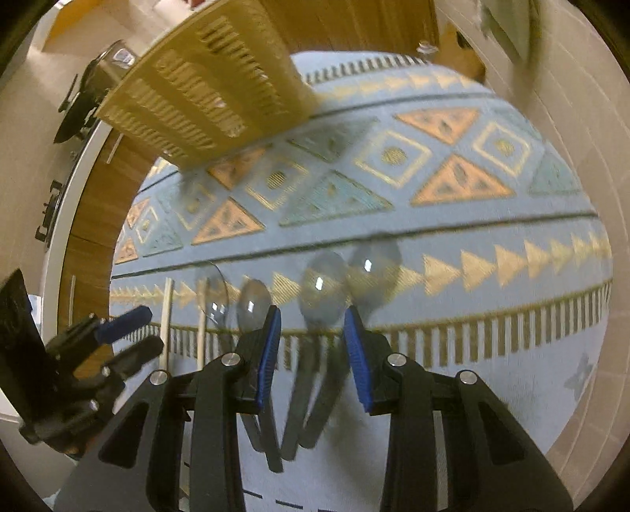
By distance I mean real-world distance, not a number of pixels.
Input: Between the point at (219, 202) and the point at (323, 379), what's the distance?
Output: They're about 0.187 metres apart.
Input: Does the point at (219, 202) lie beyond 0.09 metres of the camera?
Output: Yes.
Input: Camera distance of the point at (220, 323)?
Output: The depth is 0.193 metres.
Input: The point at (338, 173) and the point at (323, 379): which is further from the camera?
Output: I'd go with the point at (338, 173).
Input: Could you tell me how far apart the point at (220, 323) and the point at (348, 132) really are?
Output: About 0.201 metres apart.
